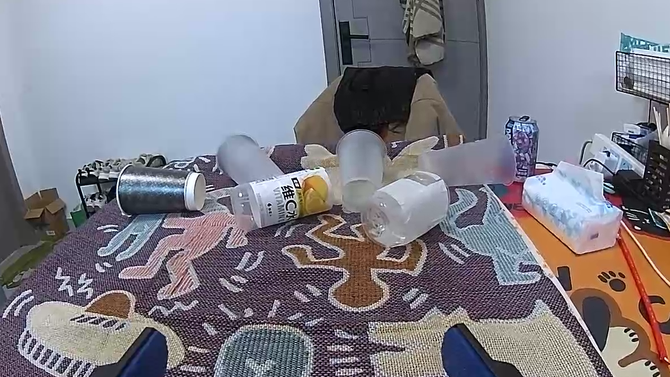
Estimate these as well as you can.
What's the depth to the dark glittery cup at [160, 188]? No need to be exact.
Approximately 51 cm.
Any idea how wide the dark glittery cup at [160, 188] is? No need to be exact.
Best guess: 7 cm.
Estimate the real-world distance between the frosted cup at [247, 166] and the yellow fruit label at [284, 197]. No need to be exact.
I get 15 cm.
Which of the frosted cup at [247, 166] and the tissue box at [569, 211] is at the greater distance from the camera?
The frosted cup is deeper.
